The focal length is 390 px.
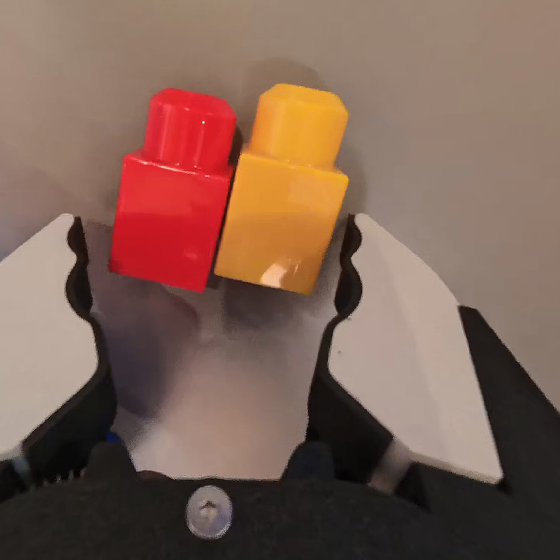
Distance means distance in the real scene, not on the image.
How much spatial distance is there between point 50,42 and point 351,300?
4.96 inches

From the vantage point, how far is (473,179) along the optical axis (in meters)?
0.146

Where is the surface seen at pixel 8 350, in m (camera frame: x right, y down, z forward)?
(-0.052, 0.013, 0.069)

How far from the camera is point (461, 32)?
12.5 centimetres

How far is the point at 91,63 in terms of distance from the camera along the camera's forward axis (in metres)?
0.117

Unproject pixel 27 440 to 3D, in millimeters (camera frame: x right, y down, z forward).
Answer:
(-39, 25, 58)

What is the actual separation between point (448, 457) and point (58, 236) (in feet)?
0.326

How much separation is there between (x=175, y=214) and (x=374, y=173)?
73 mm

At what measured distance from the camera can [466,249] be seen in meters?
0.157

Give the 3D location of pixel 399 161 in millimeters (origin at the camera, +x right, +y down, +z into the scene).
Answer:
(40, -42, 141)

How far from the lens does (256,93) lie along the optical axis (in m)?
0.126

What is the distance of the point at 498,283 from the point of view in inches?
6.45

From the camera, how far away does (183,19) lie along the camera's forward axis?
0.375ft

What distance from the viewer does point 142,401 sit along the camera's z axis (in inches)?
7.06

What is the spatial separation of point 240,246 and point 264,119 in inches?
1.47

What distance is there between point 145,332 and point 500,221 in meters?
0.143

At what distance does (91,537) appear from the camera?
47 mm
